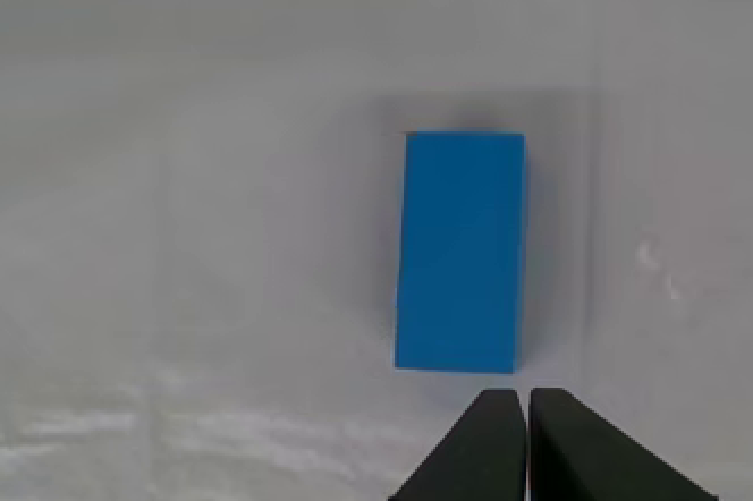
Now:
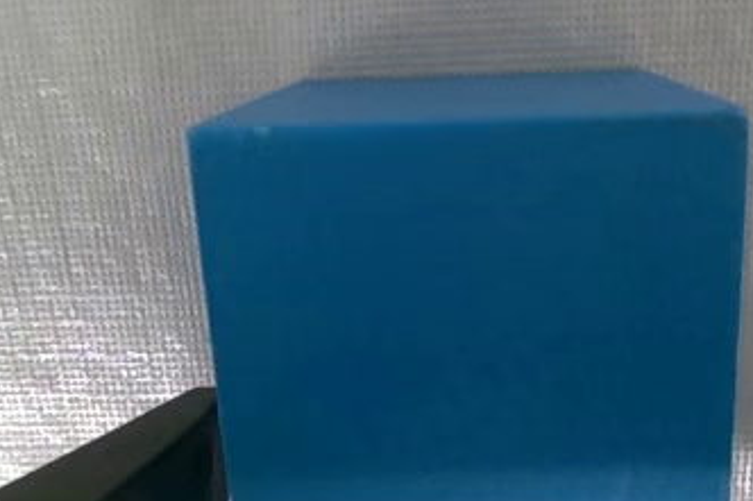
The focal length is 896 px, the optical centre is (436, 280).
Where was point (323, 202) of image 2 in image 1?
[430, 152]
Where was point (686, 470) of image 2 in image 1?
[509, 223]
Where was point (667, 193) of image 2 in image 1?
[505, 155]
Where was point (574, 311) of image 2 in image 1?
[484, 181]
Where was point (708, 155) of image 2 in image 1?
[514, 147]
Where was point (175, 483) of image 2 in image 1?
on the gripper
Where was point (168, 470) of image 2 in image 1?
on the gripper
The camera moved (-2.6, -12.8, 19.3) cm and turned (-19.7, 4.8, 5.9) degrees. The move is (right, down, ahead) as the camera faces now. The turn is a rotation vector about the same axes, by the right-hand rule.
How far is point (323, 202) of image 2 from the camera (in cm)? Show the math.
Same point in image 1: (430, 152)
Lens distortion: small
With the camera's turn undone = (430, 152) rotated by (19.7, -4.8, -5.9) degrees = (317, -188)
Shift in y = -188 - 202 = -390 px
Pixels from centre = -188 - 280 = -468 px
Depth = (focal length * move down - pixels from centre * move ahead) / shift = (896 * (-12.8) - (-468) * 19.3) / (-390) = (-11468.8 - (-9032.4)) / (-390) = -2436.4 / (-390) = 6.2 cm
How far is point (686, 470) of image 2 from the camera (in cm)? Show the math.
Same point in image 1: (509, 223)
Lens distortion: small
With the camera's turn undone = (509, 223) rotated by (19.7, -4.8, -5.9) degrees = (413, -110)
Shift in y = -110 - 470 = -580 px
Pixels from centre = -110 - 280 = -390 px
Depth = (focal length * move down - pixels from centre * move ahead) / shift = (896 * (-12.8) - (-390) * 19.3) / (-580) = (-11468.8 - (-7527)) / (-580) = -3941.8 / (-580) = 6.8 cm
